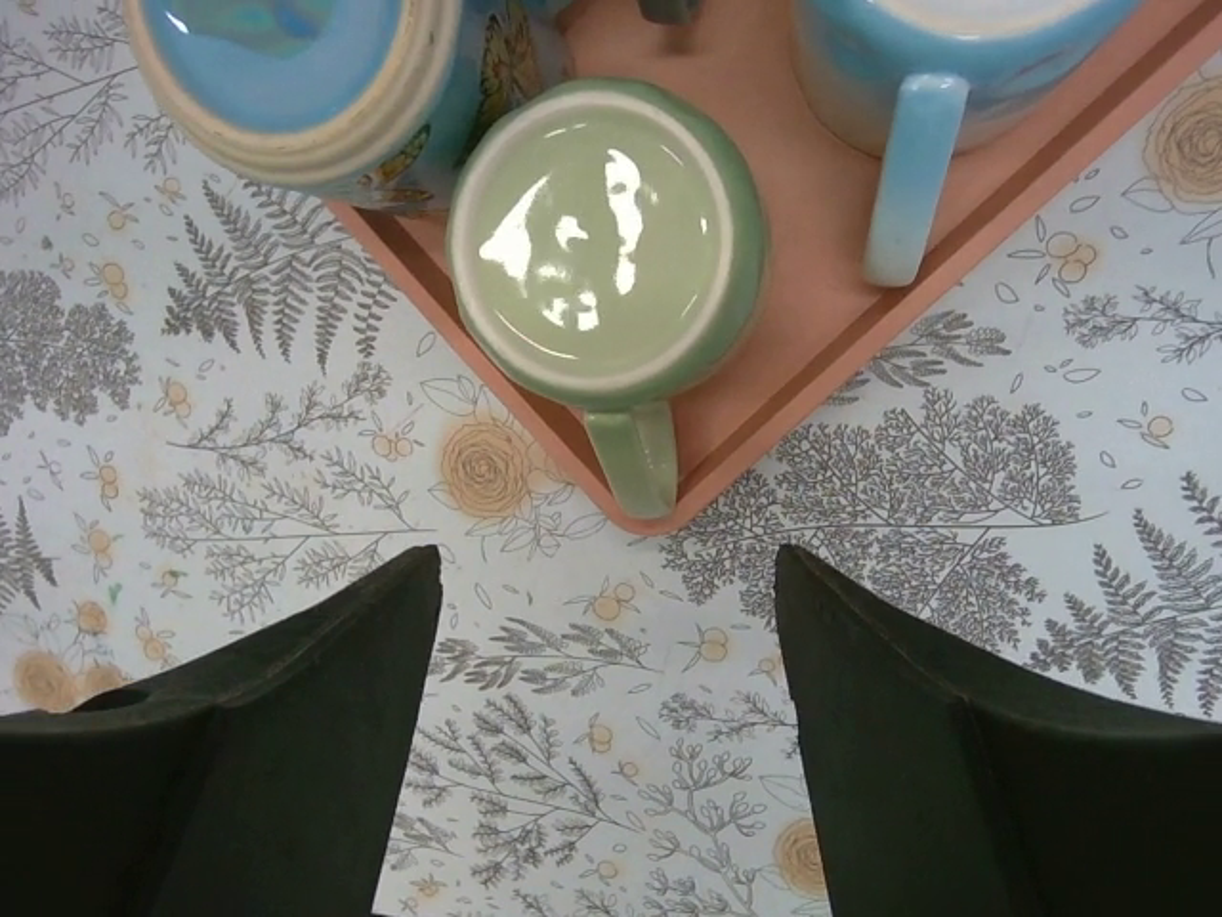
A speaker who always confuses left and right asks for 'the right one' of the blue patterned mug near (289,79) and the green mug near (606,241) in this picture. Which do they actually want, the green mug near (606,241) or the blue patterned mug near (289,79)?
(A) the green mug
(B) the blue patterned mug
-> B
Numbering the items starting from the image's right edge, which gets number 1, the light blue mug near (917,79) or the blue patterned mug near (289,79)?
(A) the light blue mug
(B) the blue patterned mug
-> A
To push the green mug near (606,241) away from the light blue mug near (917,79), which side of the green mug near (606,241) does my hand go on, left or right, from the camera's view?
(A) left
(B) right
-> B
